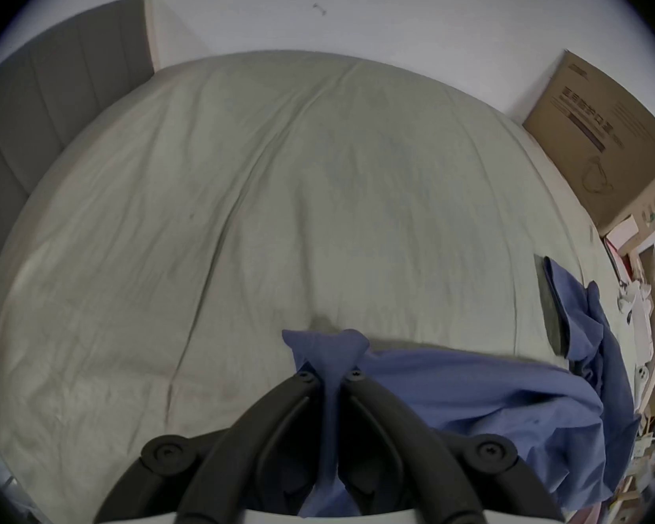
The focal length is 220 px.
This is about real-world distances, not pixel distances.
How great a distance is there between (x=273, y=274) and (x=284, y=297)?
0.018 meters

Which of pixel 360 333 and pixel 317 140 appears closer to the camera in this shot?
pixel 360 333

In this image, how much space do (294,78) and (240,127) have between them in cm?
22.0

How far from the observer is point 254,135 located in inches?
8.53

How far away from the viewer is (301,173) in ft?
0.634

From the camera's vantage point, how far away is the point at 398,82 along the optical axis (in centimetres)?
41.3

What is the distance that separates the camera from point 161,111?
9.76 inches

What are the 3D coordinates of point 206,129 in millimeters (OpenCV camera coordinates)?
(-146, -162, 218)

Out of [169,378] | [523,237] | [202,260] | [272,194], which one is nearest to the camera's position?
[169,378]

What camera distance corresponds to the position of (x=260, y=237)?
0.157m

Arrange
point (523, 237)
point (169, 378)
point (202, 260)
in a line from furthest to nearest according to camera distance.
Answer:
1. point (523, 237)
2. point (202, 260)
3. point (169, 378)

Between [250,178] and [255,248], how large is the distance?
2.92 inches

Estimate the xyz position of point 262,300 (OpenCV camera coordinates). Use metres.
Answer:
(-0.041, 0.024, 0.135)

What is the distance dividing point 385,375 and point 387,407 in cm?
6.3

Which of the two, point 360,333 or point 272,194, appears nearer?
point 360,333

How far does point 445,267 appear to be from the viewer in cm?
16.6

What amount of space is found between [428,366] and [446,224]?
0.423 ft

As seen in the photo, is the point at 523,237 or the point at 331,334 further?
the point at 523,237

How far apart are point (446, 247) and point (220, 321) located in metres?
0.183

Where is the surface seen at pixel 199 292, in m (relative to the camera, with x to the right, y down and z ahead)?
(-0.084, 0.020, 0.131)

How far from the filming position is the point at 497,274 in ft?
0.565

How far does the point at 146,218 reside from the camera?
0.151 m

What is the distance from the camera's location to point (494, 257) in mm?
181
